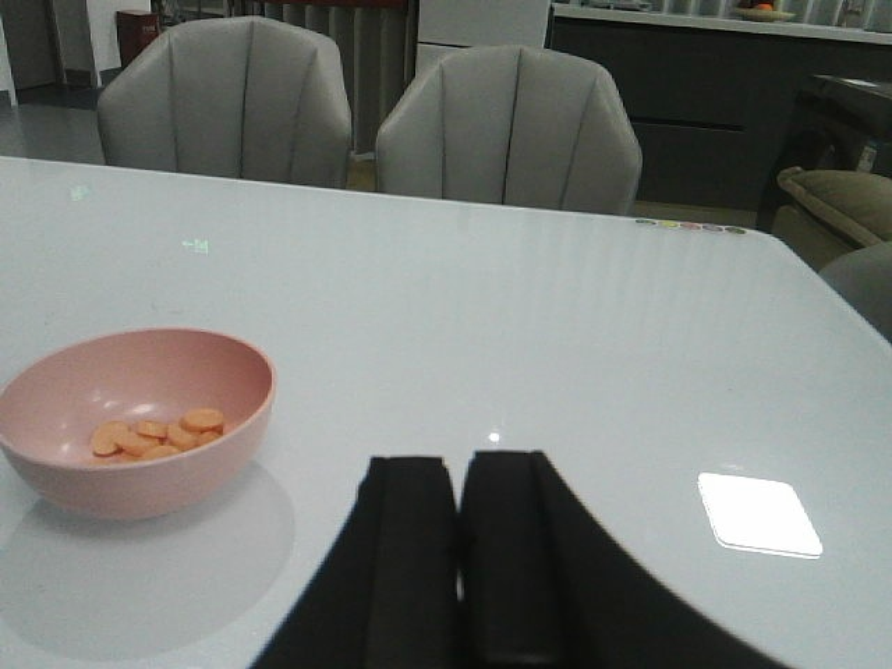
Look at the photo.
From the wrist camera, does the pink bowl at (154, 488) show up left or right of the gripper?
Confirmed: left.

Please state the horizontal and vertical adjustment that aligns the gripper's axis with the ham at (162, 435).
The sideways and vertical offset from the gripper's axis to the ham at (162, 435) is 16.4 cm to the left and 12.9 cm down.

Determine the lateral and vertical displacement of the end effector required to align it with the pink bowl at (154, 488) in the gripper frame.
It's 13.4 cm to the left and 11.0 cm down.

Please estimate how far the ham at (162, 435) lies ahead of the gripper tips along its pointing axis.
24.5 cm forward.

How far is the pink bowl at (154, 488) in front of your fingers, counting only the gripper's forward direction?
The pink bowl at (154, 488) is 16.5 cm ahead.

